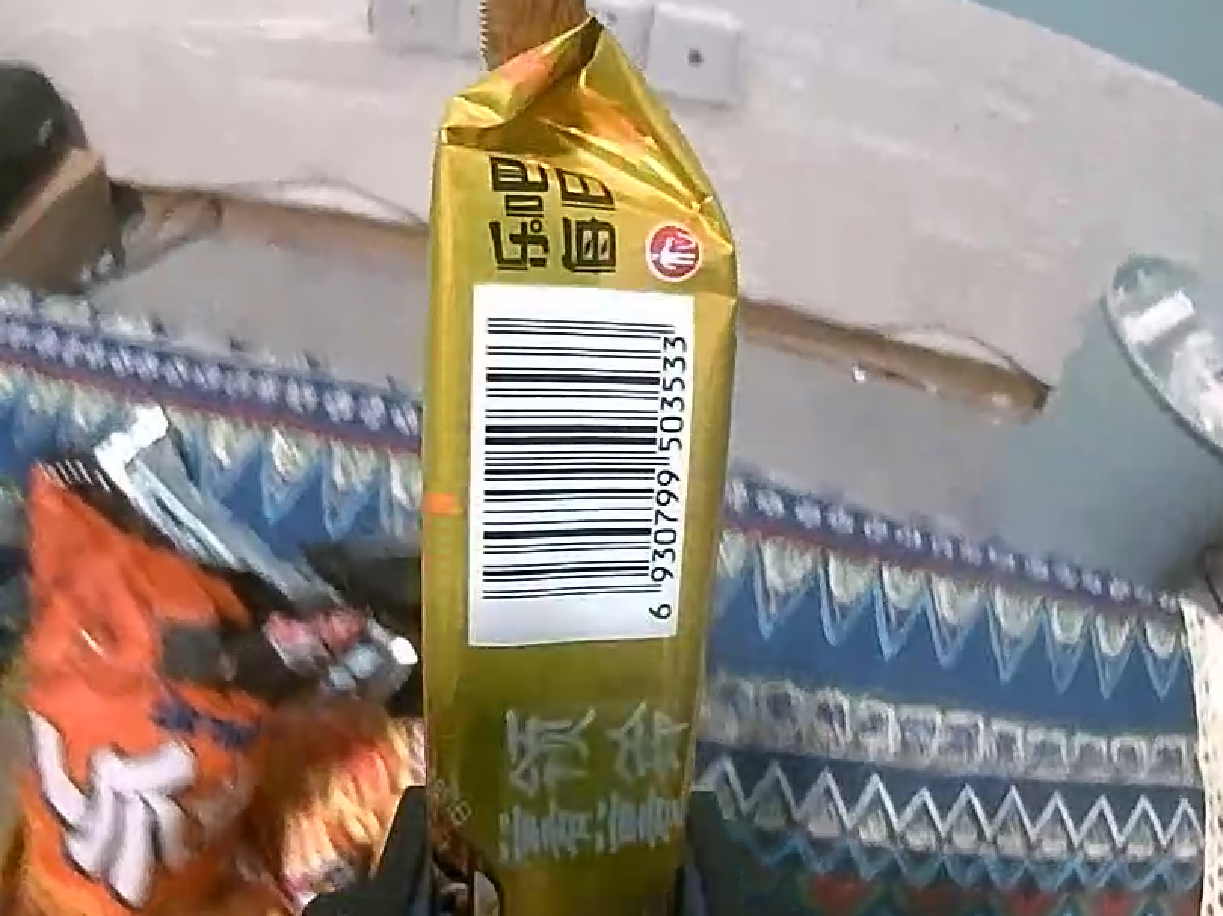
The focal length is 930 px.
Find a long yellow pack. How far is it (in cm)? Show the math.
Location: (577, 418)
Edge pixels: (425, 681), (697, 690)
Apparent size = sqrt((697 - 425)^2 + (690 - 681)^2) = 272 px
Physical size ≈ 2.8 cm
Distance = focal length * physical size / apparent size = 930 * 2.8 / 272 = 9.6 cm
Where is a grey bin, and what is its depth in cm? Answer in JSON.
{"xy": [1113, 480], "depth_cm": 66.6}
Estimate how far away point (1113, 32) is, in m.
0.558
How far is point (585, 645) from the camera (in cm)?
9.2
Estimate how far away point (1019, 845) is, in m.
0.297
